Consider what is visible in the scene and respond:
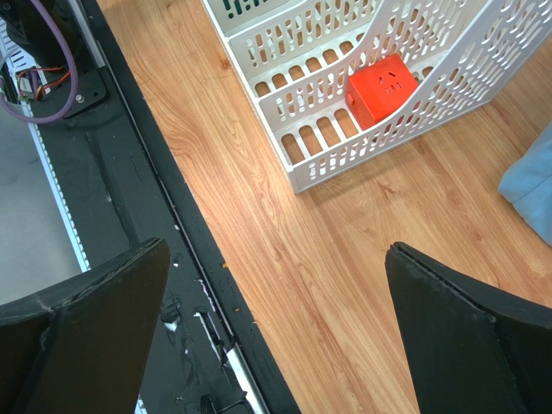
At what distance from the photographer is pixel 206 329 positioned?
420 mm

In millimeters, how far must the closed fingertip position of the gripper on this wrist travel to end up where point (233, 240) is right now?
294

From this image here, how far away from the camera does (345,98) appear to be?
0.45 metres

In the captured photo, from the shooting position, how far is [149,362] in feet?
1.36

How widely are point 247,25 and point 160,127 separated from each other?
0.589 feet

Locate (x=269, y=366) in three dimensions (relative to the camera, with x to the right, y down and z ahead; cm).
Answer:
(-0.7, 17.5, 40.5)

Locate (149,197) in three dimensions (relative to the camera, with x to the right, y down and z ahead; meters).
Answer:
(-0.157, -0.012, 0.459)

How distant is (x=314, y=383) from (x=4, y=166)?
482 millimetres

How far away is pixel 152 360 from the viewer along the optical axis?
41.6 centimetres

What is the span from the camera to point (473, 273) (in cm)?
39.7

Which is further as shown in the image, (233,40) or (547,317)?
(233,40)

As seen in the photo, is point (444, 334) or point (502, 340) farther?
point (444, 334)

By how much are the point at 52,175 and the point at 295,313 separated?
35.9 cm

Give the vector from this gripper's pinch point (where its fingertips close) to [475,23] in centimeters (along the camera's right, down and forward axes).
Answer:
(13.3, -13.9, 9.5)

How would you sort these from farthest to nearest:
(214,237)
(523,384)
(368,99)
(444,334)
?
(214,237) → (368,99) → (444,334) → (523,384)

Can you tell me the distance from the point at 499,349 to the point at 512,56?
34.1 cm

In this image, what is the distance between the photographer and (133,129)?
0.48 meters

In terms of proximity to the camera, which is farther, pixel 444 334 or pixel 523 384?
pixel 444 334

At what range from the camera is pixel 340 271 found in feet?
1.36

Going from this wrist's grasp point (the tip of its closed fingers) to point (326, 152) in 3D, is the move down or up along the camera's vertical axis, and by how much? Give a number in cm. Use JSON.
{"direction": "up", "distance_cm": 6.9}

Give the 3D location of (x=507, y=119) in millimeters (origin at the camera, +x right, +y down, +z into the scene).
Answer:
(270, -101, 426)

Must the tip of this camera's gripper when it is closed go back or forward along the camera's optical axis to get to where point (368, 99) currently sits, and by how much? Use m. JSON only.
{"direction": "forward", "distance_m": 0.236}

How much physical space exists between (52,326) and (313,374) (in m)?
0.37

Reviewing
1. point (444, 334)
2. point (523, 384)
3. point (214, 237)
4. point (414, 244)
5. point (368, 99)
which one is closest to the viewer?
point (523, 384)

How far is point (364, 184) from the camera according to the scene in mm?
432

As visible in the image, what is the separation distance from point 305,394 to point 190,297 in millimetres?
165

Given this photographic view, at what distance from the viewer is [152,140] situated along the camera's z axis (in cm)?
48.2
